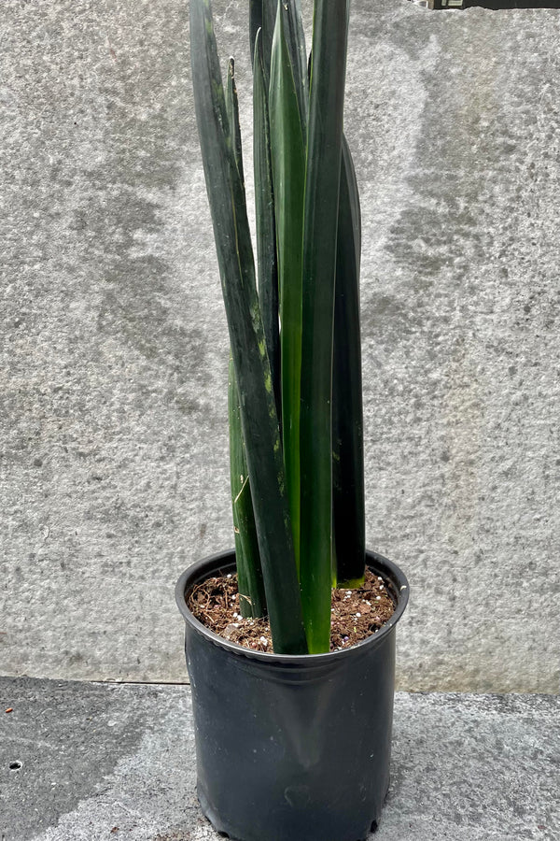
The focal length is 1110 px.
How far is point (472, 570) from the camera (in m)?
0.988
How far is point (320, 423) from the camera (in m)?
0.732
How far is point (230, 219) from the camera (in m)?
0.683
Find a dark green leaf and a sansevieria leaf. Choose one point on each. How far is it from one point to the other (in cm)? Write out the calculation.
Dark green leaf: at (347, 389), depth ≈ 79.6 cm
Sansevieria leaf: at (237, 443), depth ≈ 80.2 cm
Gap in the image plane ≈ 8.8 cm
Depth gap = 80.2 - 79.6 = 0.6 cm
Total distance = √(gap in the image plane² + depth gap²) = √(8.8² + 0.6²) = 8.8 cm
